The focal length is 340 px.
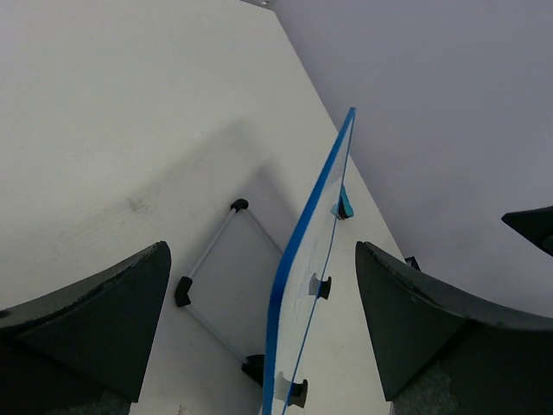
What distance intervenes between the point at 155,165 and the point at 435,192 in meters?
0.715

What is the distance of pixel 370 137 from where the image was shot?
33.03 inches

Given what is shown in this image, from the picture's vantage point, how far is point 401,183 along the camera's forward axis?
0.851 metres

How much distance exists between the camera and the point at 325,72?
2.704 feet

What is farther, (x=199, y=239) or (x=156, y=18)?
(x=156, y=18)

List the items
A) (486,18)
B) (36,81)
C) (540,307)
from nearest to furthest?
(36,81) < (486,18) < (540,307)

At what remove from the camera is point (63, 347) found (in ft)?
0.250

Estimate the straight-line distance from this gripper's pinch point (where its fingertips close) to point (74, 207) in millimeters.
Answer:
170

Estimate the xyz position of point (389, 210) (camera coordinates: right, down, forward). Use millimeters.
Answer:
(300, -2, 889)

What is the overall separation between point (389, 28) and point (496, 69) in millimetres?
237

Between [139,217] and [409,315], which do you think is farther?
[139,217]

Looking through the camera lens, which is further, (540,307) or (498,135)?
(540,307)

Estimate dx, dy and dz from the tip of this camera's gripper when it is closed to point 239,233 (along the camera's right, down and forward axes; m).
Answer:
(-0.034, 0.008, 0.232)

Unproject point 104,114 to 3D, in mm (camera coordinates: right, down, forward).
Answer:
(-148, -84, 292)

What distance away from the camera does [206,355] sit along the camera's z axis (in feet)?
0.943

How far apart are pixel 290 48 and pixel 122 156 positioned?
591 millimetres

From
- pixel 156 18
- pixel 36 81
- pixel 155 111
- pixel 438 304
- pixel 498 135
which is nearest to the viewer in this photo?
pixel 438 304

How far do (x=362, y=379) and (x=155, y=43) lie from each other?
513 mm

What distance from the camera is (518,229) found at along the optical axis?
0.479m

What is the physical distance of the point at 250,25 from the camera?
62.3 centimetres

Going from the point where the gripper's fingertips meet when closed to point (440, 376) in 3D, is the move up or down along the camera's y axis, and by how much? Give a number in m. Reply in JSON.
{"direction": "down", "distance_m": 0.019}

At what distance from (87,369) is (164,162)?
0.266 metres

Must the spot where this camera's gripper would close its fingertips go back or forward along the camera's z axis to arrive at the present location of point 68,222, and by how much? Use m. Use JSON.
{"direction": "forward", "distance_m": 0.087}

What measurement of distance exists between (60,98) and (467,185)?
2.677 feet

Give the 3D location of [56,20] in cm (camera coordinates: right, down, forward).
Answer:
(-18.8, -16.4, 28.9)

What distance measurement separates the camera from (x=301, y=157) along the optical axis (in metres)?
0.592

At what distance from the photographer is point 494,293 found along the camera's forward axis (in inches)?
33.75
